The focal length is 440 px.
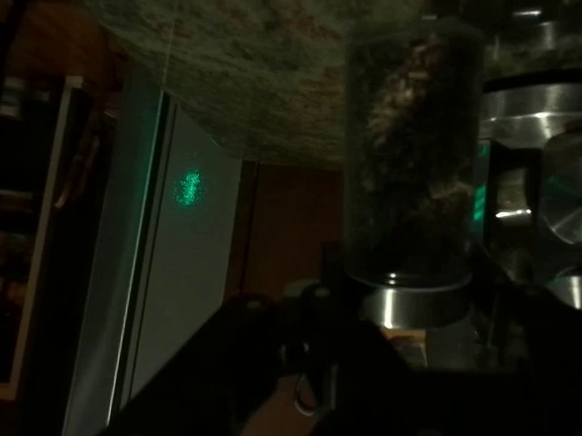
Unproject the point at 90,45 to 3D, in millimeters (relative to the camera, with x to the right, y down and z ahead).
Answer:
(-1125, -973, 2593)

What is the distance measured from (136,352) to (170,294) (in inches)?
3.40

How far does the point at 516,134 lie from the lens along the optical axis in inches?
10.18

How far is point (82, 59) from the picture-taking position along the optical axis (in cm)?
280.6

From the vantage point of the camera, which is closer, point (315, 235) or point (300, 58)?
point (300, 58)

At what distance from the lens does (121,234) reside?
0.606 meters

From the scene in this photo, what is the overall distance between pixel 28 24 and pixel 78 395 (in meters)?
2.474

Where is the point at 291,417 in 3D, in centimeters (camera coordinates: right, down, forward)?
(0.1, 23.0, 51.3)

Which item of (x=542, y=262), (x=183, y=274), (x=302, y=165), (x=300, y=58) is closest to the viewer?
(x=542, y=262)

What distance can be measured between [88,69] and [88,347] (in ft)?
9.226

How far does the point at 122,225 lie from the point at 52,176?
8.713ft

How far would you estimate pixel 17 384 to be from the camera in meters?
2.755

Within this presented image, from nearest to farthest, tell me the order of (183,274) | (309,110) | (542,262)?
(542,262) → (309,110) → (183,274)

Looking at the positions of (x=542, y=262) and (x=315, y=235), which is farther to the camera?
(x=315, y=235)

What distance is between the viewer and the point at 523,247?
26.9 cm

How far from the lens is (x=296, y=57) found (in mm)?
260

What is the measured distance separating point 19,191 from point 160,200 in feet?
9.935

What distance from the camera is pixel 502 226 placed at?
0.279m

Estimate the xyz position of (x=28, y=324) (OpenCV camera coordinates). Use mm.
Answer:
(-1592, 652, 2814)

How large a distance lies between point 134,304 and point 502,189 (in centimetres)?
48.2

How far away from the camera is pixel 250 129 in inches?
16.53

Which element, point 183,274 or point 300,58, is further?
point 183,274

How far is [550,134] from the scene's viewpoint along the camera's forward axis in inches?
9.75
